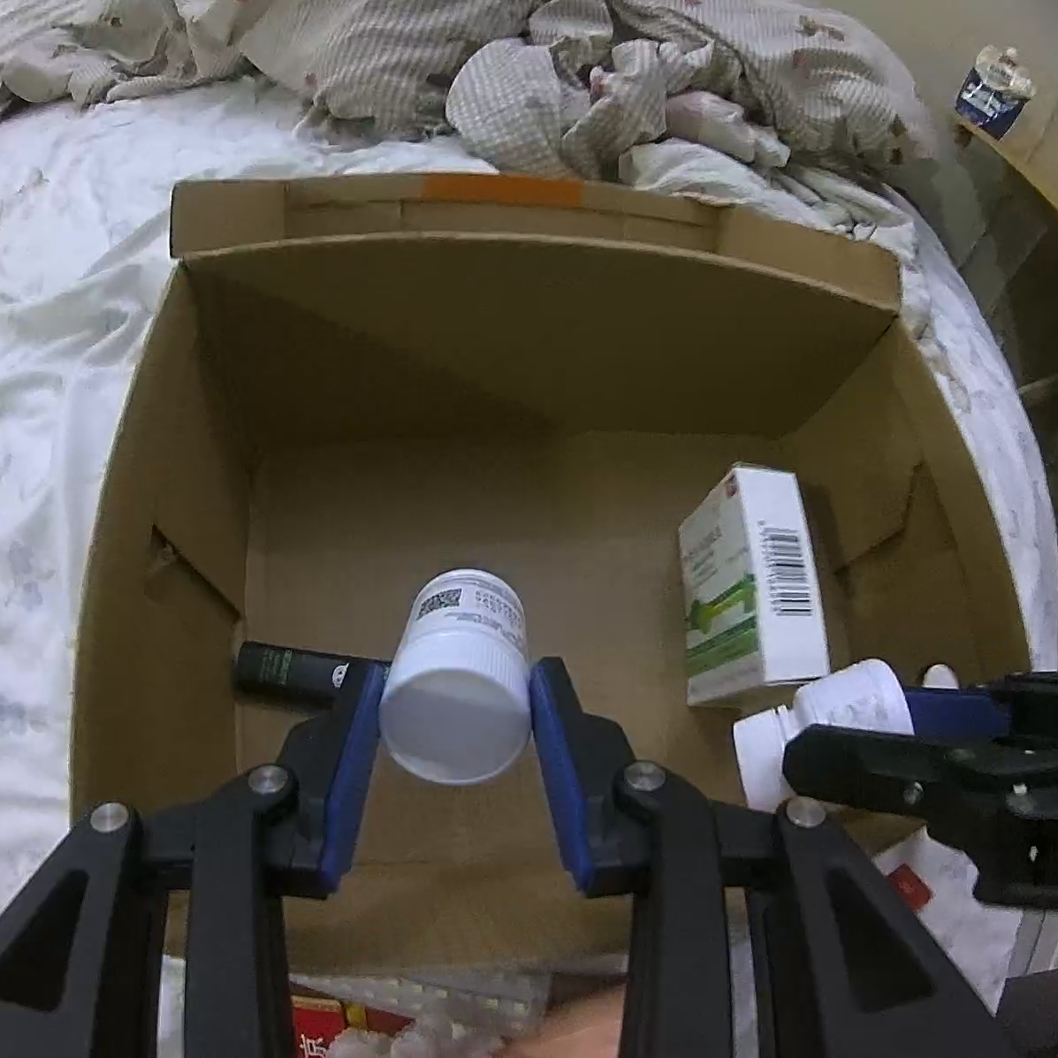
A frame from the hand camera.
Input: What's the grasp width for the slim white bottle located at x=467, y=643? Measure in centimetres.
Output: roughly 3.1 centimetres
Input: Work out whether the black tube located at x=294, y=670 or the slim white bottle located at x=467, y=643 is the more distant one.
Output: the black tube
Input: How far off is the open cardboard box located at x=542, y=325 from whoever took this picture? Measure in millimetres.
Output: roughly 181 millimetres
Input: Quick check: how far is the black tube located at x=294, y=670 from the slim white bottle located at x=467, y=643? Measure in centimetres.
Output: roughly 9.2 centimetres
